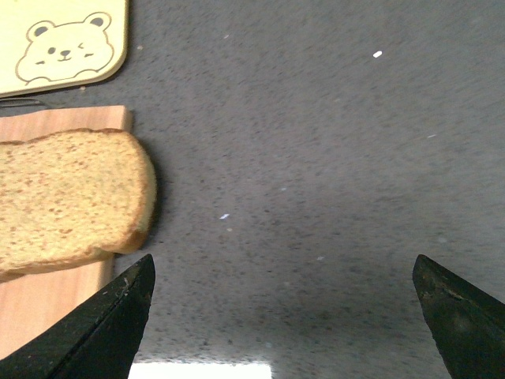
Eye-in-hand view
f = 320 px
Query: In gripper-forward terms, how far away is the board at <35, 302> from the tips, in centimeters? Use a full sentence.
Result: The axial distance from the jaws to the board at <35, 302> is 7.3 centimeters.
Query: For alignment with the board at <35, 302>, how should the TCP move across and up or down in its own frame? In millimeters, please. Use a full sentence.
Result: The sideways and vertical offset from the gripper's axis to the board at <35, 302> is 159 millimeters to the left and 104 millimeters down.
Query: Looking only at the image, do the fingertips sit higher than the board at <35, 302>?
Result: Yes.
